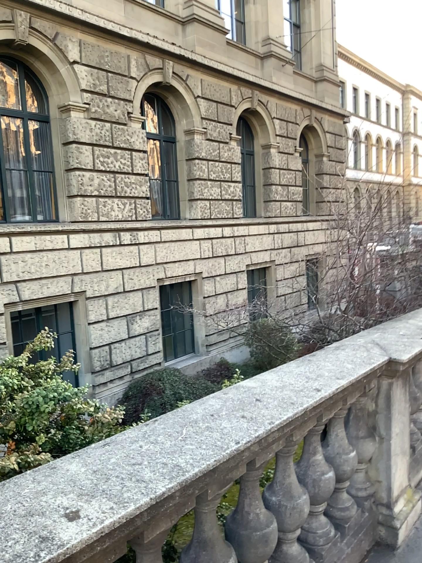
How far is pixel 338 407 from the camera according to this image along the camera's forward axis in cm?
220

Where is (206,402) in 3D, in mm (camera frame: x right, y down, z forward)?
(-12, 441, 1614)

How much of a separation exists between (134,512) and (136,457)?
7.5 inches

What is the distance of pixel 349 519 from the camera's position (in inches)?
91.0

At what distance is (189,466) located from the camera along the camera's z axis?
119 cm

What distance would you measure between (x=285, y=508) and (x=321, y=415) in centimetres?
42

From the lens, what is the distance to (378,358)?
2.09 m

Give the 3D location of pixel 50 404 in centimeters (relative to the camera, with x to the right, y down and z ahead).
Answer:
(-67, 54, 194)

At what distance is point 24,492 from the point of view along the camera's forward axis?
1.04 m

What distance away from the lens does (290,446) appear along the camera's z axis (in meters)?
1.88

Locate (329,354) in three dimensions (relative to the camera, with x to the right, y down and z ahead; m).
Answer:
(0.60, 0.40, 2.34)

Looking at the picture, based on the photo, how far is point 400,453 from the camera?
254 cm

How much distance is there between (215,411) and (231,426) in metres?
0.12

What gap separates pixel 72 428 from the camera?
80.6 inches

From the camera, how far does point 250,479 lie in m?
1.68
